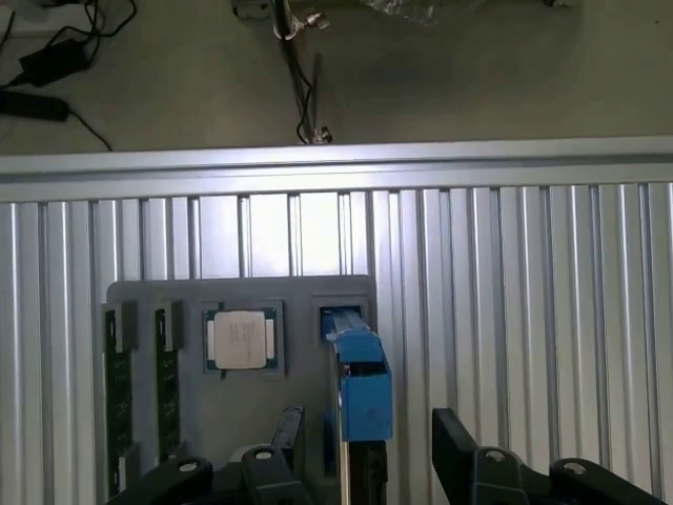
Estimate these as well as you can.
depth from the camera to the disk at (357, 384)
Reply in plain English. The disk at (357, 384) sits about 16.1 centimeters away.
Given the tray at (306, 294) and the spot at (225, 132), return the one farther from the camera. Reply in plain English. The spot at (225, 132), by depth.
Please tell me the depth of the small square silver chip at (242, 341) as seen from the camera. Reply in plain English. I'd say 29.8 centimeters.
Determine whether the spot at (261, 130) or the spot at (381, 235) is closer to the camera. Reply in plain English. It's the spot at (381, 235).
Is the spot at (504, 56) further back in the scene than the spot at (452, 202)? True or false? True.
